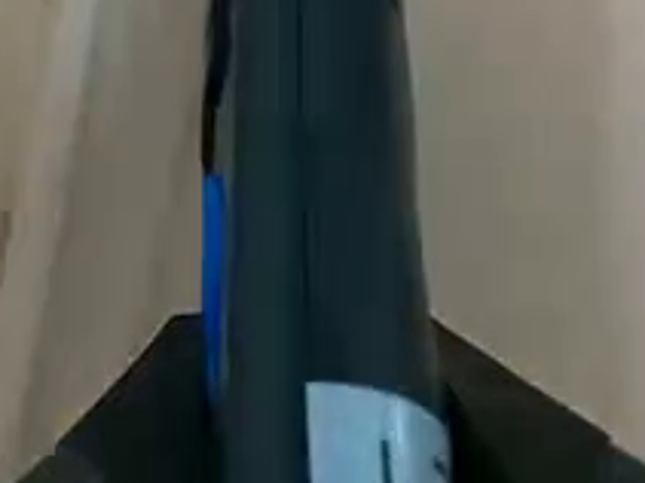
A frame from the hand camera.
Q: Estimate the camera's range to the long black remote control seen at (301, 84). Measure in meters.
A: 0.088m.
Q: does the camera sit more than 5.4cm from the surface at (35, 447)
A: Yes.
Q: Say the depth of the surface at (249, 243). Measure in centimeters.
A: 8.1cm.
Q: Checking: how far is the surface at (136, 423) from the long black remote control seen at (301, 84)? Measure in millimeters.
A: 33mm.
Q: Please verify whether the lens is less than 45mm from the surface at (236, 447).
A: No.
